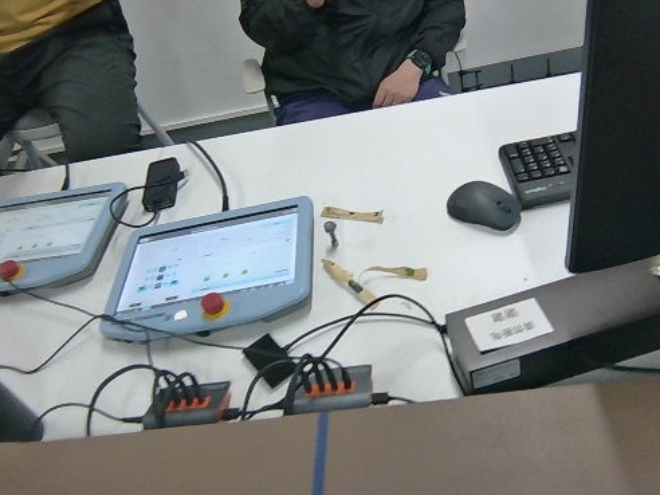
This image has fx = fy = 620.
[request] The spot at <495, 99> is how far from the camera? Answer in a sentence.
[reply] It's roughly 1062 mm from the lens.
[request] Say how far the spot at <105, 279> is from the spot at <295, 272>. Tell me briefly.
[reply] roughly 330 mm
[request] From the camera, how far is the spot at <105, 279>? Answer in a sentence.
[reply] I'd estimate 974 mm.
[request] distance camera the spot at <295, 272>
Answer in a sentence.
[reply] Its depth is about 835 mm.
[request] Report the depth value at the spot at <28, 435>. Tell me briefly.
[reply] Around 758 mm.
